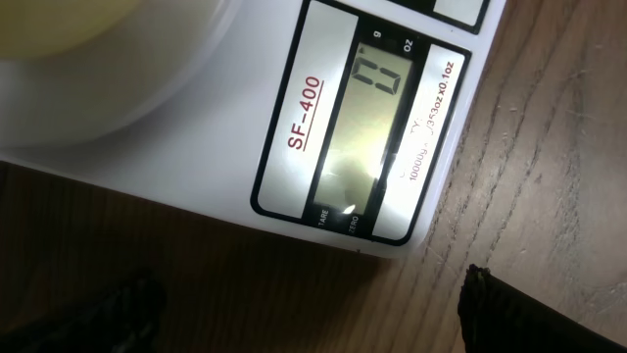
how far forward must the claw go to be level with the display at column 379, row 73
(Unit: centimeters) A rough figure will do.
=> about 3 centimeters
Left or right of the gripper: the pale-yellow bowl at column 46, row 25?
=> left
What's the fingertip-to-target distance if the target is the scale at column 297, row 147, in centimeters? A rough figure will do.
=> about 4 centimeters
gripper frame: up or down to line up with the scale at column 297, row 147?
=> up
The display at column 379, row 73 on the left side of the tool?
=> no
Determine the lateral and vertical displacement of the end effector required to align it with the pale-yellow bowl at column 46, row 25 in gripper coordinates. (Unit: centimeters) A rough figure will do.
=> left by 6 centimeters / up by 7 centimeters
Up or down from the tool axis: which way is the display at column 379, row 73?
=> up
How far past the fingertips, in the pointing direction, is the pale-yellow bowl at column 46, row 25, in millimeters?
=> about 14 millimeters
